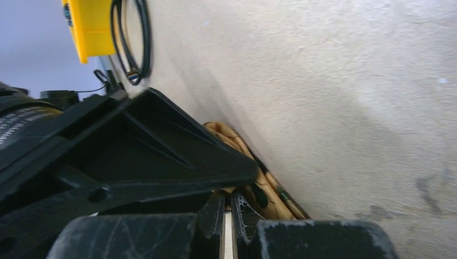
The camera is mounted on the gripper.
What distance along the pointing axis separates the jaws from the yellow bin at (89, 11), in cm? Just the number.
32
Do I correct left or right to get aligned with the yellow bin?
left
